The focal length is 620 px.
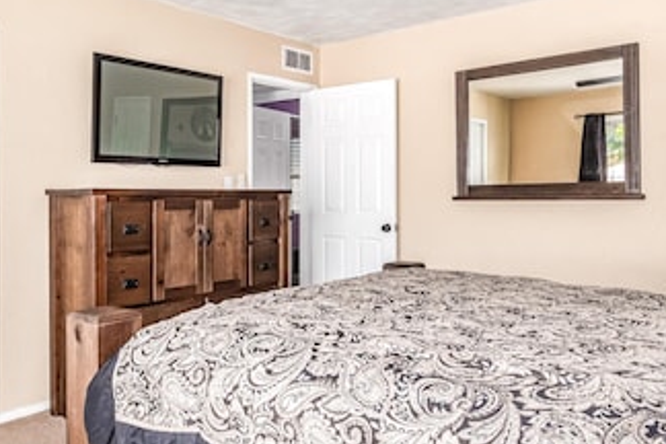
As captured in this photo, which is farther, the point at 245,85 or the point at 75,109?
the point at 245,85

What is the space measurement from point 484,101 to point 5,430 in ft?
11.7

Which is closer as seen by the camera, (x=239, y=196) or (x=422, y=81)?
(x=239, y=196)

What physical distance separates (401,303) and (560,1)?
2.87 metres

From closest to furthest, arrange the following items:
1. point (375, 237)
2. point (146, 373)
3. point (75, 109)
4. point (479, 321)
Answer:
point (146, 373) < point (479, 321) < point (75, 109) < point (375, 237)

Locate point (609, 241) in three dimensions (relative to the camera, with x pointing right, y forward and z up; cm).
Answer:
(161, 409, -11)

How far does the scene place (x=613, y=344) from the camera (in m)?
1.64

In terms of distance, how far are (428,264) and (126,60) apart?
257 cm

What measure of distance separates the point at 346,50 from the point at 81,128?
242 centimetres

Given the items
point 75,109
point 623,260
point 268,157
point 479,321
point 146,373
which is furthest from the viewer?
point 268,157

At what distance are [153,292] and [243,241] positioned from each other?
29.6 inches

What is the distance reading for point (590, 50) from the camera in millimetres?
4055

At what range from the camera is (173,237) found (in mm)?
3336

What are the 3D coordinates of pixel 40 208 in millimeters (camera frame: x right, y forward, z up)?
(-1598, 3186, 70)

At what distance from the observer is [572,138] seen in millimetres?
4143

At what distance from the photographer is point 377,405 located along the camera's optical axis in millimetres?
1275

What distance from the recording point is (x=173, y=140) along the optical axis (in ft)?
12.8

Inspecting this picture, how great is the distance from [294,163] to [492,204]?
2.58 metres

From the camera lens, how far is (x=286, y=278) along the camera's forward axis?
4.17 m

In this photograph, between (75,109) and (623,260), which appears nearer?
(75,109)

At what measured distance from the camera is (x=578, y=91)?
4.14 metres

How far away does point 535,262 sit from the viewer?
4.32 metres

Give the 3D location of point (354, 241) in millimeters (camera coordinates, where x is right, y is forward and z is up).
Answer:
(137, 4971, -146)
